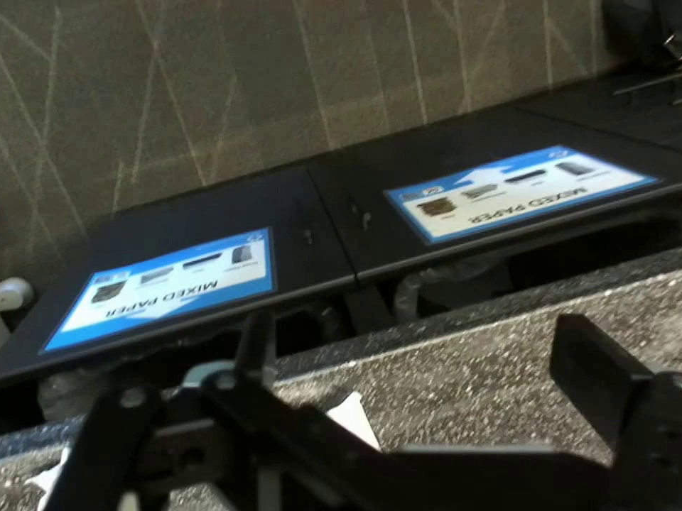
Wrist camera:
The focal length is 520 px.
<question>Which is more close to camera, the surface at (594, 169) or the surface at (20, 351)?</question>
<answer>surface at (20, 351)</answer>
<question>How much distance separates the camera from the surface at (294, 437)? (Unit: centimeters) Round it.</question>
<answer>9</answer>
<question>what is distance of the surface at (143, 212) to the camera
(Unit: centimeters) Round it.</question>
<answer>109</answer>
